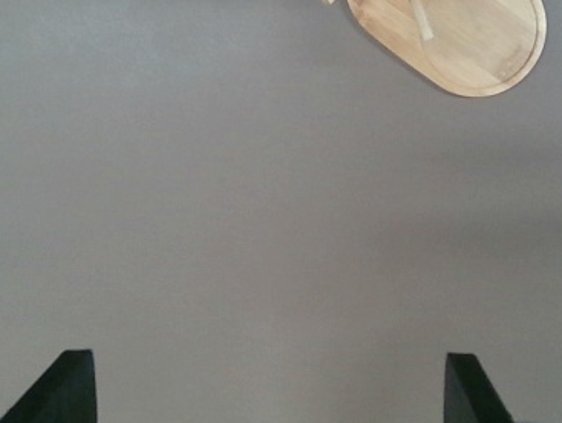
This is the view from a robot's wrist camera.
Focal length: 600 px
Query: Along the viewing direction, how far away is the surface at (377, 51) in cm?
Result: around 61cm
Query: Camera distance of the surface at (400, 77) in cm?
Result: around 61cm
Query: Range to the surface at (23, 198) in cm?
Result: around 67cm
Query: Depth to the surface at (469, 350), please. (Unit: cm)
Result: around 67cm
